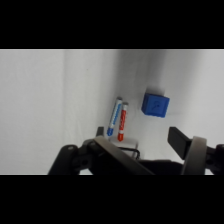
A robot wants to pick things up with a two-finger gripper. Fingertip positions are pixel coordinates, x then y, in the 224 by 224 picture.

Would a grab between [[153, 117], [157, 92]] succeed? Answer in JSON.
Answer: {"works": true}

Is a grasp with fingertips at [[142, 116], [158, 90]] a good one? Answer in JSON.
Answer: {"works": true}

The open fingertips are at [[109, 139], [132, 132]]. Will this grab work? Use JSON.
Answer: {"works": false, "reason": "off_balance"}

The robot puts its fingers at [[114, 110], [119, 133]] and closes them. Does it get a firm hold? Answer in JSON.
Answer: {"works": false, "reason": "too_narrow"}

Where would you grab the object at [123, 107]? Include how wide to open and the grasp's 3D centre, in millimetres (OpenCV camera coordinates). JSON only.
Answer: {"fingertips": [[106, 118], [129, 121]], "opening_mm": 73, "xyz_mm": [18, 22, 383]}

